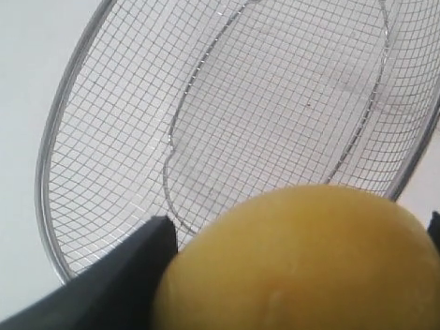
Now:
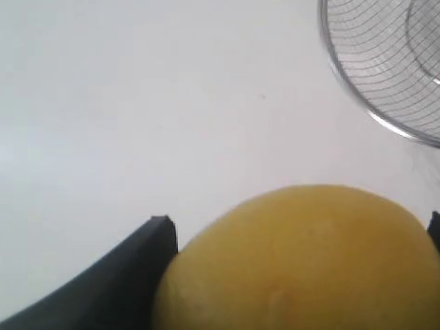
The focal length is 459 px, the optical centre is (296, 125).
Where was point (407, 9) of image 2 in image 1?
[164, 170]
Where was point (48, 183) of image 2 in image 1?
out of view
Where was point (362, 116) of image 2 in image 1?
hidden
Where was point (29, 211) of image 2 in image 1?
out of view
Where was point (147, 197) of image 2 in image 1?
out of view
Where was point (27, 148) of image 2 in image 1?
out of view
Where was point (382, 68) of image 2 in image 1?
hidden
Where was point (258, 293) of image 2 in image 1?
moved
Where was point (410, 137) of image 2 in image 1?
out of view
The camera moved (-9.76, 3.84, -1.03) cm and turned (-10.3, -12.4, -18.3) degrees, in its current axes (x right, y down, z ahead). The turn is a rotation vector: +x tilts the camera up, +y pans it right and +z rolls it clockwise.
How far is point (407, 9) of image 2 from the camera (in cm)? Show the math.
In image 1: (164, 170)
Lens distortion: small
Without the rotation = (164, 170) rotated by (10.3, 12.4, 18.3) degrees = (271, 61)
Disparity in x = 271 - 407 = -136 px
Pixels from centre = 271 - 296 = -25 px
Depth = (focal length * move right - pixels from centre * move ahead) / disparity = (459 * (-9.76) - (-25) * (-1.03)) / (-136) = (-4479.84 - 25.75) / (-136) = -4505.59 / (-136) = 33.1 cm
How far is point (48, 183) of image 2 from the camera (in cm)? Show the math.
In image 1: out of view, so can't triangulate
Depth ≈ 41.9 cm
